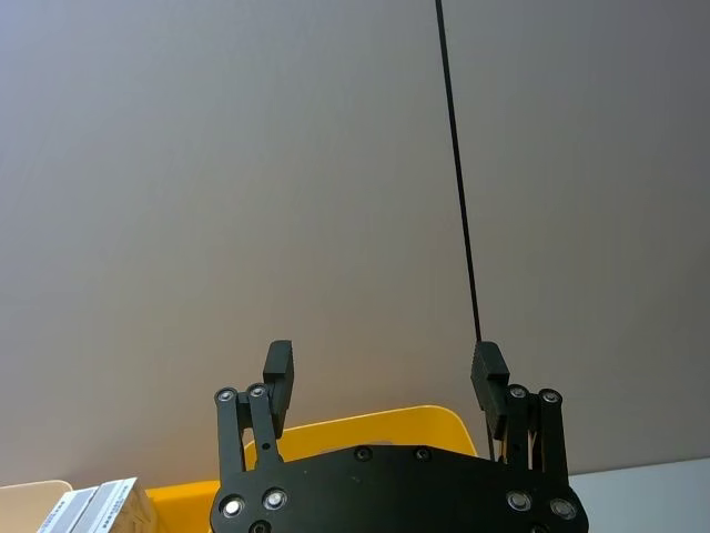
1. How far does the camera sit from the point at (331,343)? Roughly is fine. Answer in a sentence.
From where the picture was taken, the point at (331,343) is about 39 cm away.
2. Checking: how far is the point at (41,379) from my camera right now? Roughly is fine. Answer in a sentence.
From the lens, the point at (41,379) is about 41 cm away.
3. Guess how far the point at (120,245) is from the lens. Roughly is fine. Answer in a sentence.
The camera depth at the point at (120,245) is 36 cm.
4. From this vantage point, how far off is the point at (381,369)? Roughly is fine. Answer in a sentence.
The image puts the point at (381,369) at a depth of 39 cm.
